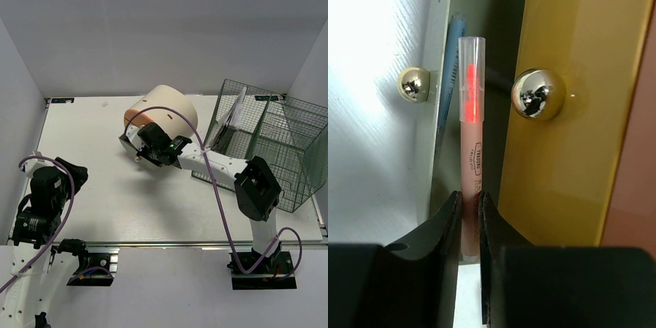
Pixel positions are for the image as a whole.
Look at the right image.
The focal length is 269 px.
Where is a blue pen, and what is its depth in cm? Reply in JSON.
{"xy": [450, 82], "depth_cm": 14.7}
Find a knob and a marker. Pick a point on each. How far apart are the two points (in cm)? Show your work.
Knob: pixel (537, 93), depth ≈ 11.1 cm
Marker: pixel (471, 130), depth ≈ 14.0 cm
Offset across the image ≈ 3.1 cm
Depth offset = 14.0 - 11.1 = 2.9 cm
Straight-line distance = √(offset across the image² + depth offset²) = √(3.1² + 2.9²) = 4.2 cm
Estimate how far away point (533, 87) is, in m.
0.11
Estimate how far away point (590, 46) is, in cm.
9.9
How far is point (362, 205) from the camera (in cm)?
23.2
